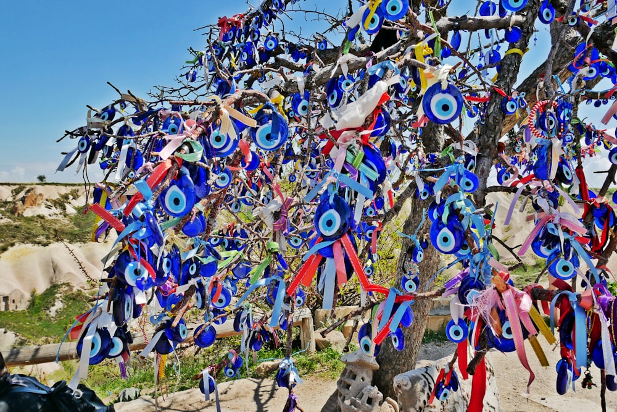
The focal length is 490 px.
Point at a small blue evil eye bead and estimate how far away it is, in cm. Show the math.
Pixel: (178, 197)
Endpoints: (168, 214), (189, 176)
Size in pixels = √((189 - 168)² + (214 - 176)²) = 43 px
Actual size ≈ 9.2 cm
Depth = focal length × actual size / size in pixels = 490 × 9.2 / 43 = 104.8 cm
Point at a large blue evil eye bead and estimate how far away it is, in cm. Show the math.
Pixel: (269, 129)
Endpoints: (268, 104), (271, 151)
Size in pixels = √((271 - 268)² + (151 - 104)²) = 47 px
Actual size ≈ 11.8 cm
Depth = focal length × actual size / size in pixels = 490 × 11.8 / 47 = 123.0 cm
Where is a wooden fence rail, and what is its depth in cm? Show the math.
Pixel: (141, 342)
Endpoints: (5, 357), (311, 325)
Size in pixels = √((311 - 5)² + (357 - 325)²) = 308 px
Actual size ≈ 189.8 cm
Depth = focal length × actual size / size in pixels = 490 × 189.8 / 308 = 302.0 cm
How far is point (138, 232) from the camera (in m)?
1.00
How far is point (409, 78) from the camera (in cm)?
174.6
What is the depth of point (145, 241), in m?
1.02
